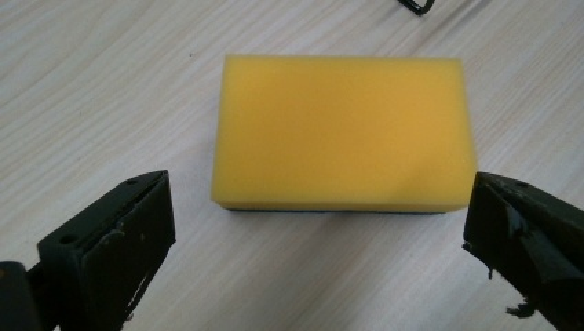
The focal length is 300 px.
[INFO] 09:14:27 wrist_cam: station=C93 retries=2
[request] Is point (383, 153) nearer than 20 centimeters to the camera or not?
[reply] yes
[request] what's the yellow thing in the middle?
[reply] It's a sponge.
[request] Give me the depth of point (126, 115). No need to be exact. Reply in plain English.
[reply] Measured from the camera, point (126, 115) is 17 centimeters away.
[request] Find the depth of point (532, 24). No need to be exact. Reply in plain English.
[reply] Along the camera's viewing axis, point (532, 24) is 18 centimeters out.
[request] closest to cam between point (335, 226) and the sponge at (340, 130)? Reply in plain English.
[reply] Looking at point (335, 226) and the sponge at (340, 130), what sits nearer the lens is the sponge at (340, 130).
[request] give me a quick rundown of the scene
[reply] A yellow rectangular sponge with a dark underside sits on a pale wood-grain surface. Black gripper jaws come in from the lower left and lower right, with some ragged bits on the right one. Part of a small black object shows at the top edge.
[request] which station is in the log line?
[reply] Station C93
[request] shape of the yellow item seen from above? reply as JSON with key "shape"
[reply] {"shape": "rectangle"}
